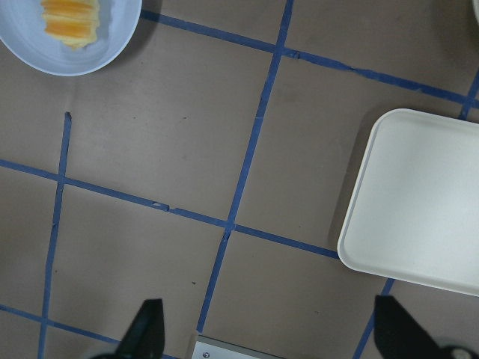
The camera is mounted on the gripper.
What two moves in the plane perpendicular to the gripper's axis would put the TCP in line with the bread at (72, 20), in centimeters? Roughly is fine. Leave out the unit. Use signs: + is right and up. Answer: (-20, 21)
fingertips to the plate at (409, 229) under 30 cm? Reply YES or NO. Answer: NO
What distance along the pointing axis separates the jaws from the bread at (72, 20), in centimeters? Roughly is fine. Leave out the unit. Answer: 26
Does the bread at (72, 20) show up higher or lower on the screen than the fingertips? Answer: higher
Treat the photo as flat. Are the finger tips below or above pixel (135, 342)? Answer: above
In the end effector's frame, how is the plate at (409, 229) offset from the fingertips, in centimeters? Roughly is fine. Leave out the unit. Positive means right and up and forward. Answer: (21, -4, 30)
